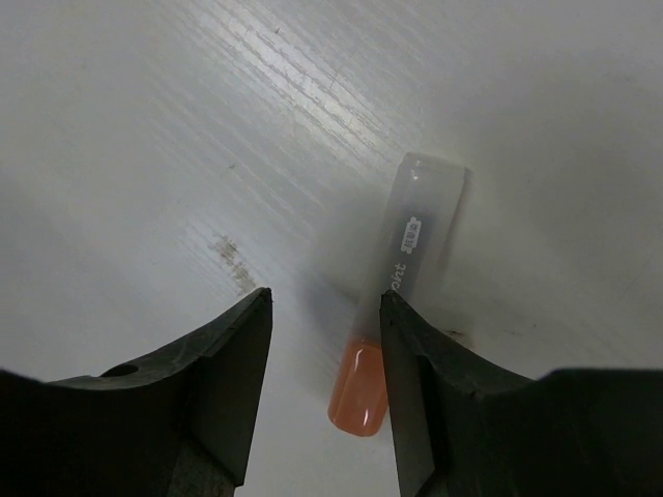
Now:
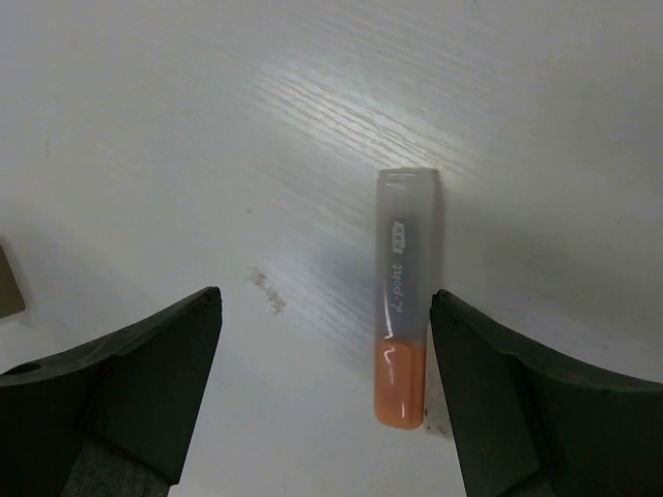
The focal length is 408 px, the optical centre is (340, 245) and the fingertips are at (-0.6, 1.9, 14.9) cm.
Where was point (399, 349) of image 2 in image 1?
[371, 351]
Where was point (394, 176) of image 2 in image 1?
[421, 164]
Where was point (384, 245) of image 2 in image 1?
[389, 241]
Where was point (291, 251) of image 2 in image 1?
[276, 225]
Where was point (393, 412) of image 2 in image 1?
[354, 418]
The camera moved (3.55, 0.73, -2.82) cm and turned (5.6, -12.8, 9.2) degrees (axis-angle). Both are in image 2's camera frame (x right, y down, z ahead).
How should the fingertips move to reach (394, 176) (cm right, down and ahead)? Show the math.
Match in image 1: (421, 164)
Lens distortion: small
Corrected for the turn = (421, 164) rotated by (-5.6, 12.8, -9.2) degrees = (507, 181)
Shift in x = 507 − 394 = 113 px
Pixels from centre = 507 − 340 = 167 px
Depth = (focal length × move right − pixels from centre × move ahead) / shift = (408 × 3.55 − 167 × (-2.82)) / 113 = (1448.4 − (-470.94)) / 113 = 1919.34 / 113 = 17.0 cm
Right of the camera = (x − centre x) × depth / focal length = (394 − 340) × 17.0 / 408 = 2.2 cm
Down from the camera = (y − centre y) × depth / focal length = (176 − 245) × 17.0 / 408 = -2.9 cm
From the fingertips = (right, down, depth) − fingertips = (2.2, -2.9, 17.0) − (-0.6, 1.9, 14.9) = (2.8, -4.8, 2.1) cm
Would the fingertips close on that exact spot? no
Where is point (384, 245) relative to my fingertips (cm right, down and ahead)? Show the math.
Match in image 1: (389, 241)
Lens distortion: small
Corrected for the turn = (389, 241) rotated by (-5.6, 12.8, -9.2) degrees = (488, 266)
Shift in x = 488 − 384 = 104 px
Pixels from centre = 488 − 340 = 148 px
Depth = (focal length × move right − pixels from centre × move ahead) / shift = (408 × 3.55 − 148 × (-2.82)) / 104 = (1448.4 − (-417.36)) / 104 = 1865.76 / 104 = 17.9 cm
Right of the camera = (x − centre x) × depth / focal length = (384 − 340) × 17.9 / 408 = 1.9 cm
Down from the camera = (y − centre y) × depth / focal length = (245 − 245) × 17.9 / 408 = 0.0 cm
From the fingertips = (right, down, depth) − fingertips = (1.9, 0.0, 17.9) − (-0.6, 1.9, 14.9) = (2.5, -1.9, 3.0) cm
Would the fingertips close on that exact spot? no
